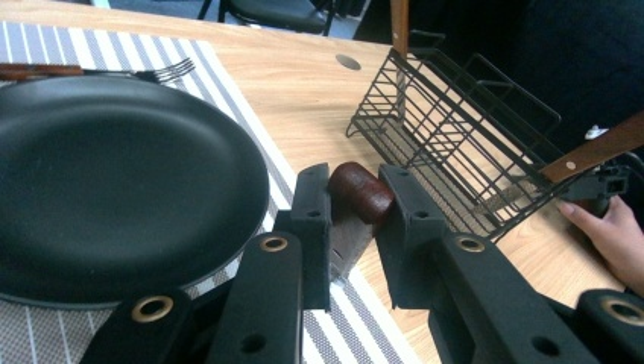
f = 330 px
From this vantage point, how far off is the spot at pixel (573, 207), in centimeters? Answer in a sentence.
The spot at pixel (573, 207) sits about 45.5 centimeters away.
hey which is further back, the spot at pixel (186, 247) or the spot at pixel (445, 108)
Tell me briefly.
Farther: the spot at pixel (445, 108)
Can you tell how far the spot at pixel (128, 275) is from the camera, in centimeters? Answer in a sentence.
It's roughly 19.7 centimeters from the lens.
what depth is the spot at pixel (260, 266) at
Give it in centimeters. Tell me briefly.
Estimated at 6.3 centimeters.
If I'm looking through this camera, how far away is the spot at pixel (88, 46), in centimeters? Tell me briefly.
Looks like 34.6 centimeters.
How far away from the viewer does the spot at pixel (546, 99) sit, in centimeters? Tell me briefly.
Around 122.0 centimeters.
